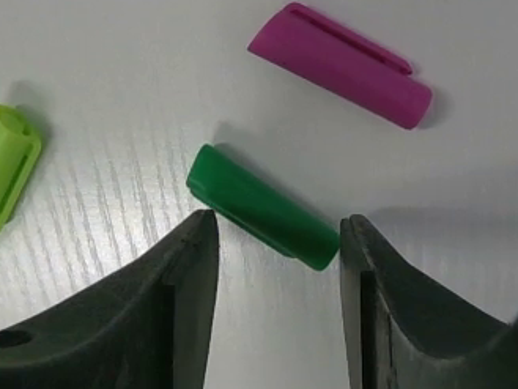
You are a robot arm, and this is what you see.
With x counting up from the image's left edge, would assigning the dark green cap at (260, 205)'s x to the magenta cap at (339, 66) by mistake give an x that is too large or too small?
A: too large
B: too small
B
If an outpainting tool extended the scene outward past the magenta cap at (339, 66), away from the dark green cap at (260, 205), which border would grow, right or left?
A: right
B: left
A
